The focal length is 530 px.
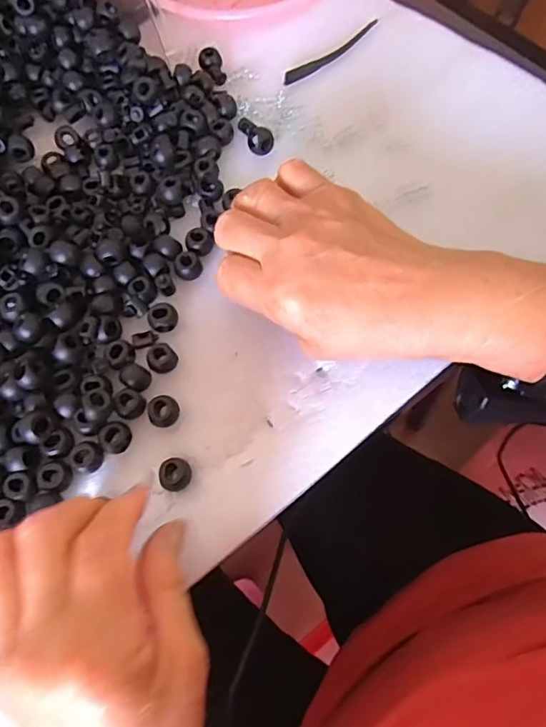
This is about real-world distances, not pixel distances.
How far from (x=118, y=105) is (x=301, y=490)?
0.957 ft

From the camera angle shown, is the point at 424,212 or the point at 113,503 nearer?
the point at 113,503

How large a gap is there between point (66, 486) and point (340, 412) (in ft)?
0.51

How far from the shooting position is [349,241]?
25.1 centimetres

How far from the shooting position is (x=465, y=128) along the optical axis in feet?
1.15

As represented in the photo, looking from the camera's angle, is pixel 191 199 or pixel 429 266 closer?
pixel 429 266

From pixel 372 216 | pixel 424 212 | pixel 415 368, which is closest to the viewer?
pixel 372 216

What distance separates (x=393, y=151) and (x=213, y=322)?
6.66 inches

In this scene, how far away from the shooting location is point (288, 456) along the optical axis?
290 millimetres

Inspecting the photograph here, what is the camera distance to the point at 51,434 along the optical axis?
0.29 m

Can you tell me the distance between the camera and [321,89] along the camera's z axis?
37.5 cm

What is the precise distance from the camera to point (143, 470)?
0.959ft

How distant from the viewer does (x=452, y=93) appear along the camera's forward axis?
36.1 cm

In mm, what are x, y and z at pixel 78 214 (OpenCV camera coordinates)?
(-124, -95, 335)

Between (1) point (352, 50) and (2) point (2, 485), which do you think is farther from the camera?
(1) point (352, 50)

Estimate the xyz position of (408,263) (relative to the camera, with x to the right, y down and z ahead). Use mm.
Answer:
(65, -48, 252)

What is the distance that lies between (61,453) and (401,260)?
0.678 feet

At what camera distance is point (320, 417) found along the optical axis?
293mm

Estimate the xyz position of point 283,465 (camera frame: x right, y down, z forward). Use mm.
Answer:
(6, 56, 288)

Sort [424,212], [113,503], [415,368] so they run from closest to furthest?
[113,503] → [415,368] → [424,212]

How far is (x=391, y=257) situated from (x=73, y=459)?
0.20 meters

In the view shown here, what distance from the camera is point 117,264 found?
1.066 ft

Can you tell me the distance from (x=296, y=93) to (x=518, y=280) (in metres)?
0.23
